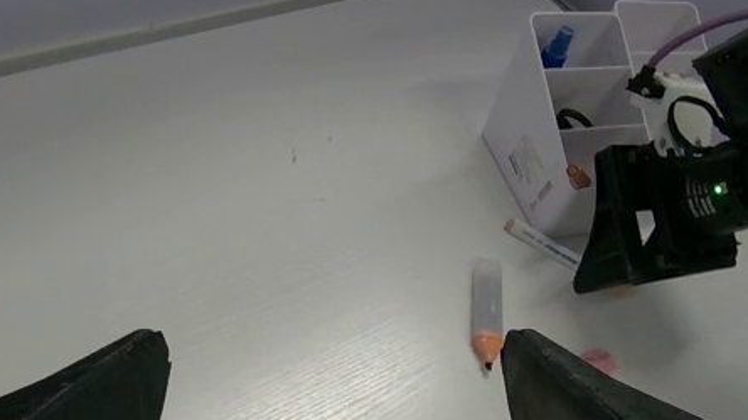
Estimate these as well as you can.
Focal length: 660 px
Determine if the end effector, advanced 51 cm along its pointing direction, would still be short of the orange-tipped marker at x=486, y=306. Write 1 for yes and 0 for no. 0
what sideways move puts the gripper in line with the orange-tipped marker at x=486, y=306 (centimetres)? Right 11.1 cm
